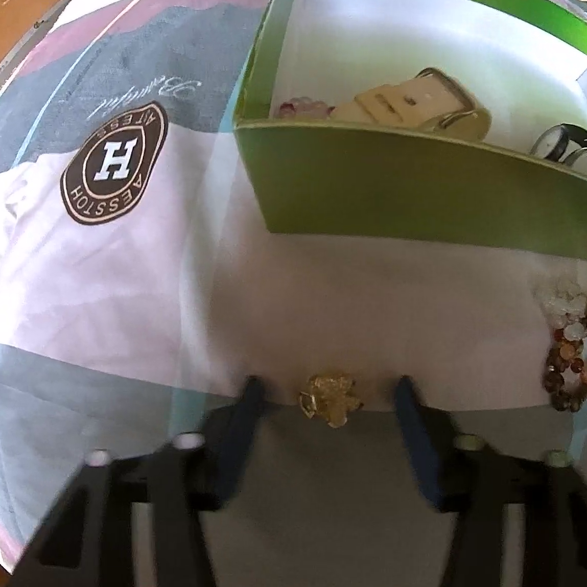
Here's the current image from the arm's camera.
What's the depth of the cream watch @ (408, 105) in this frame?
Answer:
It's 83 mm away.
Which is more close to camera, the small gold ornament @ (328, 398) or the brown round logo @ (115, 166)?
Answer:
Pretty sure it's the small gold ornament.
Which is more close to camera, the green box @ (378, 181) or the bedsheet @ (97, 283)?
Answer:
The green box is closer to the camera.
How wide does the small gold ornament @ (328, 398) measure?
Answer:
roughly 20 mm
